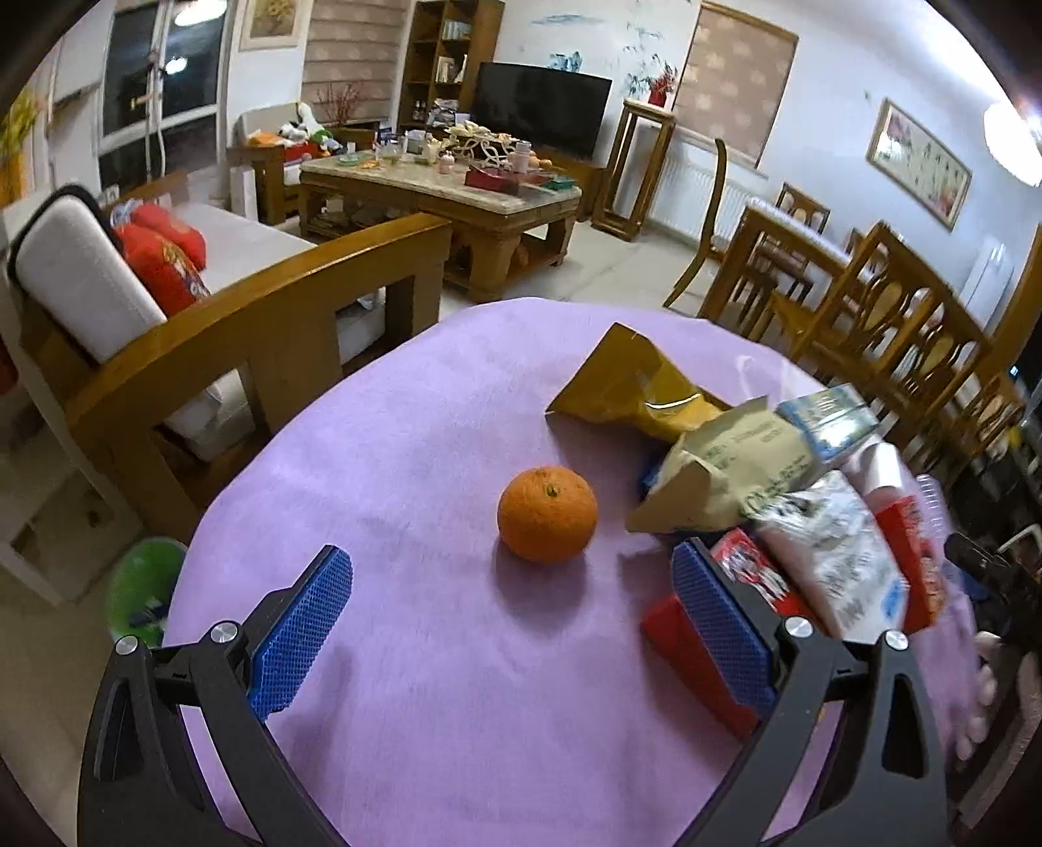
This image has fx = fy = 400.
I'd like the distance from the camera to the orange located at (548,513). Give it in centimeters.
About 13 cm.
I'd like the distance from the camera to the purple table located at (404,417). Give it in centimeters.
About 18 cm.
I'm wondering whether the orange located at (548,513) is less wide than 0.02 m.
No.
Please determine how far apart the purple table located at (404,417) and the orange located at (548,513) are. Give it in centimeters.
About 8 cm.
